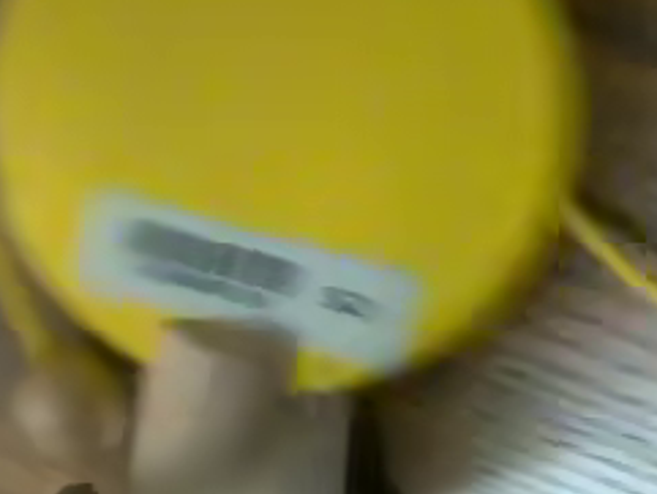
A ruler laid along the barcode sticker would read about 1.2in.
